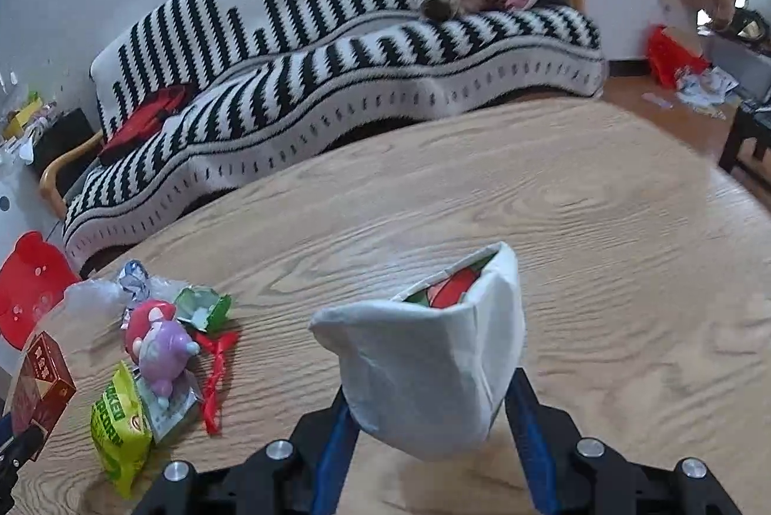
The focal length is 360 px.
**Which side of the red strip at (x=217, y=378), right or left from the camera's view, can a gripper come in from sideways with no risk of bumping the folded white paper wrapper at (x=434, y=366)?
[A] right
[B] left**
B

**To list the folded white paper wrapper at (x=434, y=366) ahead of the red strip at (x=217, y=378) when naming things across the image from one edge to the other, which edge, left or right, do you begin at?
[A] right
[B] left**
A

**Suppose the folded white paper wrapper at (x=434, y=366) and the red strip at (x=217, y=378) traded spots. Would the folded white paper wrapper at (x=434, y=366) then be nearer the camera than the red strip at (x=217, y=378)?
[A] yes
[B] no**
B

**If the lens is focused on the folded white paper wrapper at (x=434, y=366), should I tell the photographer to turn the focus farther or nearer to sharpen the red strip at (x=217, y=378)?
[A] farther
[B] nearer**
A

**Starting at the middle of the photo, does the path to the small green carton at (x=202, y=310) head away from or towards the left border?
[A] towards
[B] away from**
A

